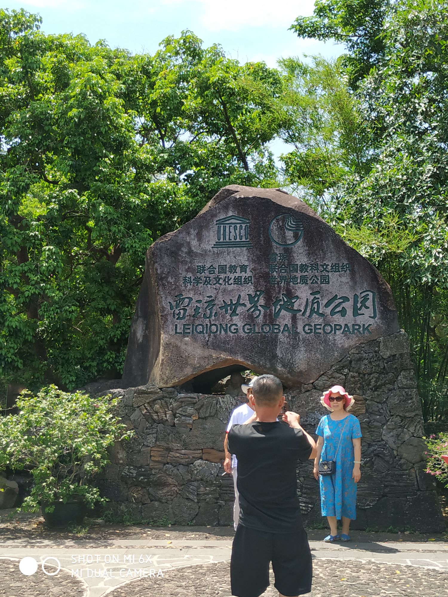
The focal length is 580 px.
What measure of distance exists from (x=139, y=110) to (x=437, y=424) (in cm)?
820

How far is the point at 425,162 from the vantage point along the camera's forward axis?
306 inches

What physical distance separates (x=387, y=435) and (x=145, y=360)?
9.90 feet

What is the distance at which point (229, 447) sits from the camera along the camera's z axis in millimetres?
2891

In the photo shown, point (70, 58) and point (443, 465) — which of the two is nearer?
point (443, 465)

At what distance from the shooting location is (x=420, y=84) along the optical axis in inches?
335

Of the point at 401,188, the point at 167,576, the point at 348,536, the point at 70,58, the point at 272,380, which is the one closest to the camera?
the point at 272,380

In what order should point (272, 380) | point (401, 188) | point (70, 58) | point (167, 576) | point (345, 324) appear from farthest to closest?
point (70, 58) → point (401, 188) → point (345, 324) → point (167, 576) → point (272, 380)

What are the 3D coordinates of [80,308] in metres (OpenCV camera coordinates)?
(-2.43, 0.17, 9.84)

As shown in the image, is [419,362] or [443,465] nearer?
[443,465]

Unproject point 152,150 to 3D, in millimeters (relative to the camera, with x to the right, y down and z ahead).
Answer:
(-1290, -2680, 10516)

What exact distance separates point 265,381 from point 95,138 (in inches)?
283

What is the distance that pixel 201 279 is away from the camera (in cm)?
654

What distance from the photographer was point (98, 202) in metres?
8.69

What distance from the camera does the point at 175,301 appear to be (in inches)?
257

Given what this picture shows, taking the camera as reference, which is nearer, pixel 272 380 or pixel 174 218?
pixel 272 380

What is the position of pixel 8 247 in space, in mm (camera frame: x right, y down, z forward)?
(-3105, -729, 8367)

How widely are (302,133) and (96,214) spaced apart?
4.86m

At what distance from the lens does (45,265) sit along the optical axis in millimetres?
8234

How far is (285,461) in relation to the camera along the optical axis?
2748mm

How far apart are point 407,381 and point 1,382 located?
7669mm

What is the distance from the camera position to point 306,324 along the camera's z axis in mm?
6270

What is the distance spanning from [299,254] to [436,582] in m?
3.50
